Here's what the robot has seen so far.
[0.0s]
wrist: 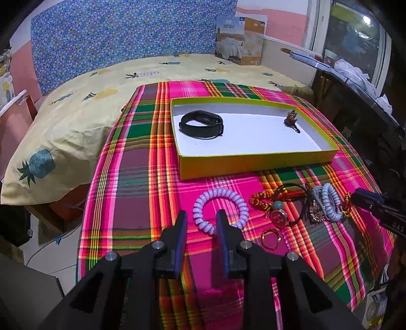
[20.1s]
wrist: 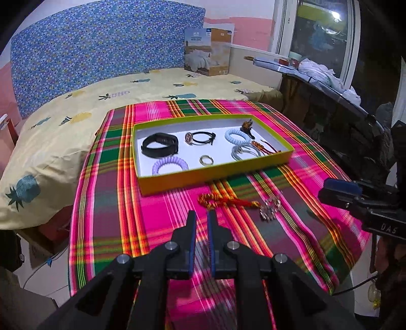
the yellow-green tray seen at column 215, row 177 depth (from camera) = 0.225 m
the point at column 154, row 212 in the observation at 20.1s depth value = 0.182 m
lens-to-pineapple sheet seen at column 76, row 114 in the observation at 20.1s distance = 0.541 m
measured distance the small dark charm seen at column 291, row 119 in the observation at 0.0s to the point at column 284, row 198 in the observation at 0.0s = 0.193 m
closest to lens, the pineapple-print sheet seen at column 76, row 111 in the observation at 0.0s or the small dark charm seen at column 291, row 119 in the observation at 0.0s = The small dark charm
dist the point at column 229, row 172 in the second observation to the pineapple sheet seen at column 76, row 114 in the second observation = 0.779 m
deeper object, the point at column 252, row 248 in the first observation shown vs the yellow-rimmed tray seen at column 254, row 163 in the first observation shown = The yellow-rimmed tray seen at column 254, row 163 in the first observation shown
